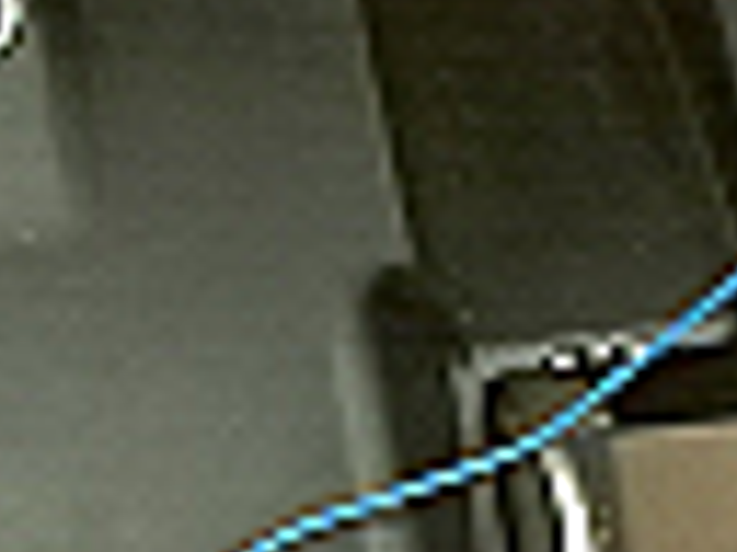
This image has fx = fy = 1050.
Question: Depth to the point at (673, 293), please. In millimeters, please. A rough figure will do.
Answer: 499 millimeters

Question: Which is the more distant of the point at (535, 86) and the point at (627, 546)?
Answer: the point at (535, 86)

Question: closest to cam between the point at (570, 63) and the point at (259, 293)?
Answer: the point at (259, 293)

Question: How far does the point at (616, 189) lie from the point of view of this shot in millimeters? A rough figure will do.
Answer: 513 millimeters

